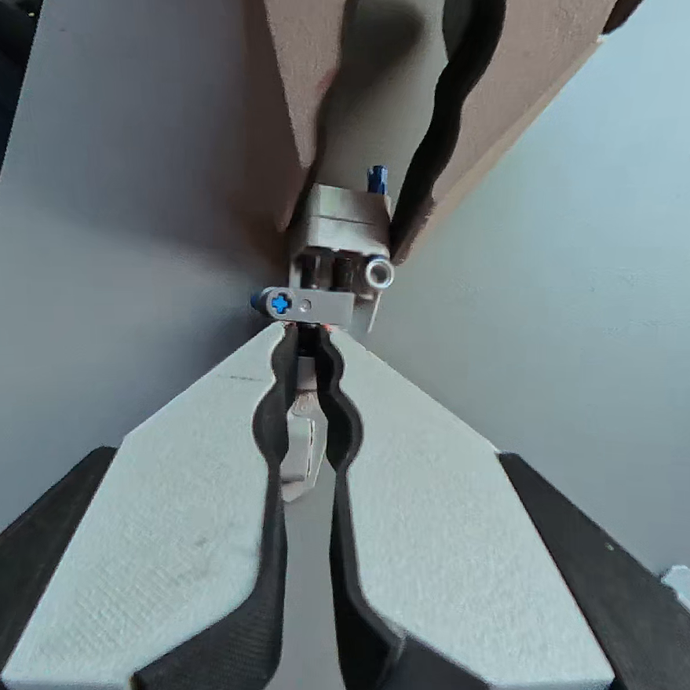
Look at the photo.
What's the range from the camera to the surface at <184, 220>? [m] Number only.
Answer: 0.169
Using depth, how far is the surface at <677, 505> from the surface at <445, 358>? [m] Number only.
Answer: 0.071
Which is farther from the spot the photo was taken from, the surface at <677, 505> or the surface at <491, 472>?
Answer: surface at <677, 505>
